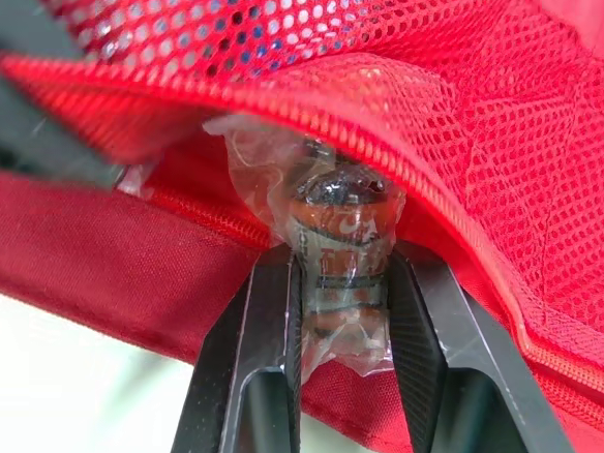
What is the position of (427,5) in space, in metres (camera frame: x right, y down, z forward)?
(0.033, -0.058, 0.105)

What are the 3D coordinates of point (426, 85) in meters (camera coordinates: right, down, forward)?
(0.033, -0.037, 0.107)

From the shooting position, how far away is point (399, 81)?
9.4 cm

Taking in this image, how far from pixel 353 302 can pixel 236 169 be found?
0.039 meters

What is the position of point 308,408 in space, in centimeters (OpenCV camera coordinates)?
(0.2, 4.6, 10.1)

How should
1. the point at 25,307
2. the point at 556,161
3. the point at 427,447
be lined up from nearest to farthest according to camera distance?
the point at 427,447, the point at 25,307, the point at 556,161

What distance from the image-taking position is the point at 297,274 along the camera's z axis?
0.080 metres

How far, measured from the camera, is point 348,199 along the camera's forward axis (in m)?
0.079

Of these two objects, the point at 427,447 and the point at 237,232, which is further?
the point at 237,232

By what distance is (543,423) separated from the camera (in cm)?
5.4

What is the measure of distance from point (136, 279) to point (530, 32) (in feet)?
0.461

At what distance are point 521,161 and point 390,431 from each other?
8.7 cm

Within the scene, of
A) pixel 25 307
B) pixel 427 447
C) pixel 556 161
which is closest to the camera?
pixel 427 447

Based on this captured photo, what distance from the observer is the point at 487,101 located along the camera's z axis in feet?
0.398

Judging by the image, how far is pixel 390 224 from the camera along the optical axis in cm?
8.4

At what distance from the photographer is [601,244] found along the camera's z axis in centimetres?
12.4

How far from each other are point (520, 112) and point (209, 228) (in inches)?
3.94

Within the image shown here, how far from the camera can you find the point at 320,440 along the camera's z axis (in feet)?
0.337

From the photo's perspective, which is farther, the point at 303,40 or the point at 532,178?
the point at 532,178

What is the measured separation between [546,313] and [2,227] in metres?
0.142

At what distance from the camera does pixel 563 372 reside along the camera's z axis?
0.347 feet
